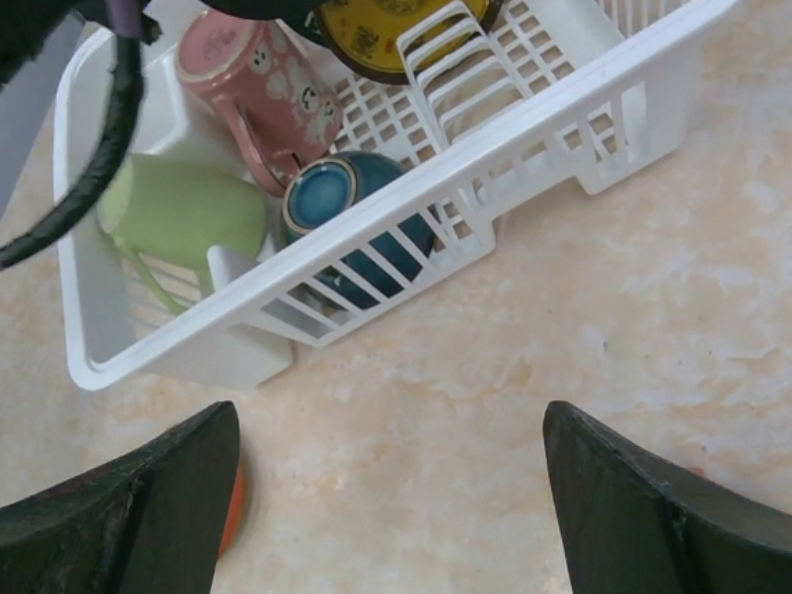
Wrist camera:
[request] In the camera image, which side of the mug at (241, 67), right or left, is the one nearer the gripper?
[reply] Right
[request] Would shoving the mug rightward bring it closer to the middle of the picture?
[reply] Yes
